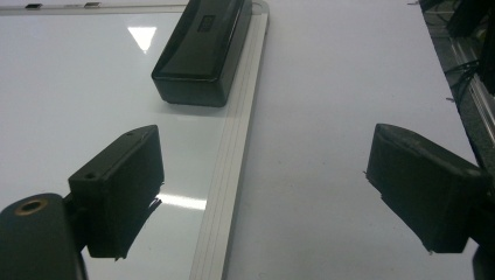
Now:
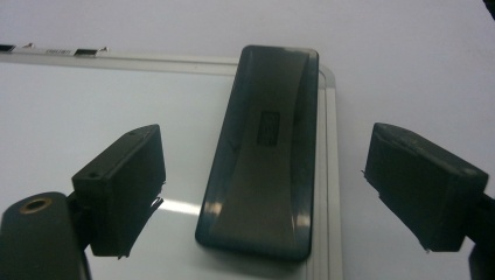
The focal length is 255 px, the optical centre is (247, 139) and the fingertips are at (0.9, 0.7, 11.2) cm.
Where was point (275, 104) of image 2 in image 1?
[213, 10]
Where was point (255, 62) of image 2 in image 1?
out of view
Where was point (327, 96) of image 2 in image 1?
[260, 19]
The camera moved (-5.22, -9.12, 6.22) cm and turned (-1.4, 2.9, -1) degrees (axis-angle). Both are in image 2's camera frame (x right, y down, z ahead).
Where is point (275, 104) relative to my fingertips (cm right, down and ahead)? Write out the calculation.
Same point in image 1: (213, 10)
Lens distortion: small
With the camera's turn undone = (213, 10) rotated by (1.4, -2.9, 1) degrees = (202, 0)
Disparity in y = 0 − 104 = -104 px
Pixels from centre = 0 − 139 = -139 px
Depth = (focal length × move down − pixels from centre × move ahead) ÷ disparity = (255 × (-9.12) − (-139) × 6.22) ÷ (-104) = (-2325.6 − (-864.58)) ÷ (-104) = -1461.02 ÷ (-104) = 14.0 cm
Right of the camera = (x − centre x) × depth ÷ focal length = (275 − 247) × 14.0 ÷ 255 = 1.5 cm
Down from the camera = (y − centre y) × depth ÷ focal length = (104 − 139) × 14.0 ÷ 255 = -1.9 cm
Offset = (right, down, depth) − fingertips = (1.5, -1.9, 14.0) − (0.9, 0.7, 11.2) = (0.6, -2.6, 2.8) cm
Would closing now pinch that exact spot? no
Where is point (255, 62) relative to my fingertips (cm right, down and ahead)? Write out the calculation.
Same point in image 1: out of view, so can't triangulate
Depth ≈ 16.1 cm
Right of the camera = (x − centre x) × depth ÷ focal length = (255 − 247) × 16.1 ÷ 255 = 0.5 cm
Down from the camera = (y − centre y) × depth ÷ focal length = (62 − 139) × 16.1 ÷ 255 = -4.9 cm
Offset = (right, down, depth) − fingertips = (0.5, -4.9, 16.1) − (0.9, 0.7, 11.2) = (-0.4, -5.6, 4.9) cm
Would closing now pinch that exact spot? no
